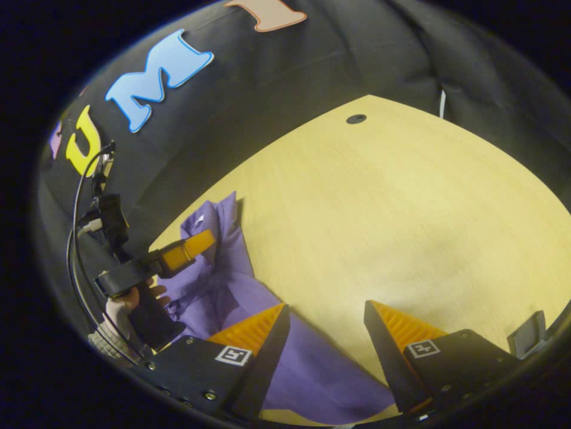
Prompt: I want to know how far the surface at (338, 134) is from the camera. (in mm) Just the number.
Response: 411

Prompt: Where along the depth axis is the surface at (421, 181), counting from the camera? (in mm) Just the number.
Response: 224

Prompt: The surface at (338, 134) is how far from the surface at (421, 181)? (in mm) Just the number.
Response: 259

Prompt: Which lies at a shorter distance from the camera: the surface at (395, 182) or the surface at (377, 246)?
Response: surface at (377, 246)

